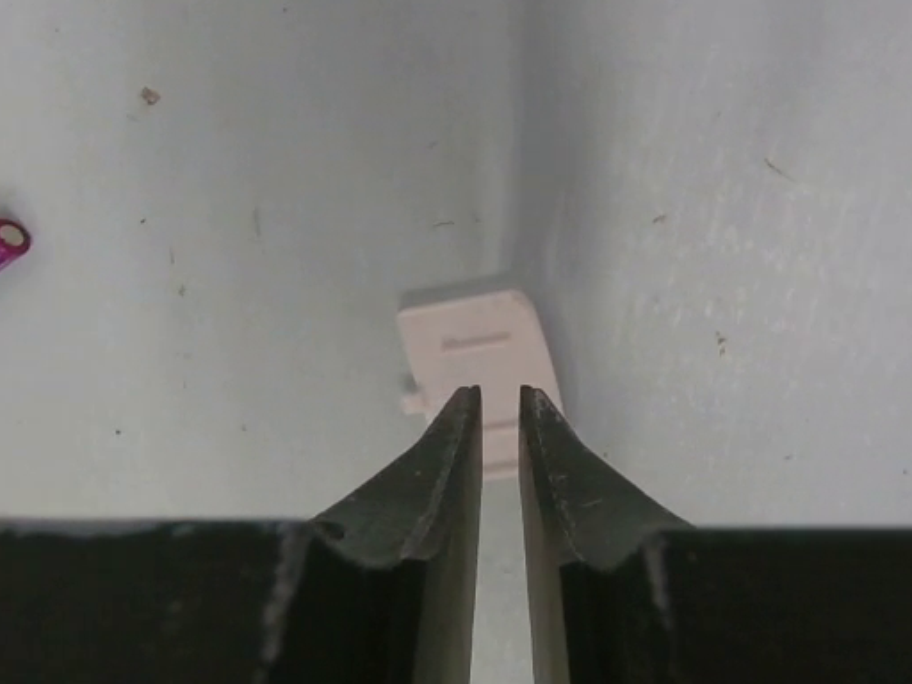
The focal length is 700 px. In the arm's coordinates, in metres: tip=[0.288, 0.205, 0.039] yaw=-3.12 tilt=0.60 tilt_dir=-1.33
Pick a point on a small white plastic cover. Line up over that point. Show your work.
Small white plastic cover: at (483, 339)
Going straight down, the gripper lands at: (515, 359)
Offset right in the image ≈ -0.008 m
Offset up in the image ≈ 0.004 m
Image right, in the arm's axes = (cos(yaw), sin(yaw)) = (cos(-3.12), sin(-3.12)) = (-1.000, -0.022)
Image up, in the arm's axes = (-sin(yaw), cos(yaw)) = (0.022, -1.000)
Move = offset right × image right + offset up × image up = -0.008 × (-1.000, -0.022) + 0.004 × (0.022, -1.000) = (0.008, -0.004) m
Target = tip + move = (0.288, 0.205) + (0.008, -0.004) = (0.296, 0.201) m
Distance to move = √(0.008² + (-0.004)²) = 0.009 m
Already lined up (within 0.02 m)? 0.009 < 0.02, so yes
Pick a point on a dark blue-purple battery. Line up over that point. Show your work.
Dark blue-purple battery: at (0, 244)
Going straight down, the gripper lands at: (515, 359)
Offset right in the image ≈ -0.127 m
Offset up in the image ≈ 0.029 m
Image right, in the arm's axes = (cos(yaw), sin(yaw)) = (cos(-3.12), sin(-3.12)) = (-1.000, -0.022)
Image up, in the arm's axes = (-sin(yaw), cos(yaw)) = (0.022, -1.000)
Move = offset right × image right + offset up × image up = -0.127 × (-1.000, -0.022) + 0.029 × (0.022, -1.000) = (0.128, -0.026) m
Target = tip + move = (0.288, 0.205) + (0.128, -0.026) = (0.416, 0.179) m
Distance to move = √(0.128² + (-0.026)²) = 0.131 m
Already lined up (within 0.02 m)? 0.131 ≥ 0.02, so no
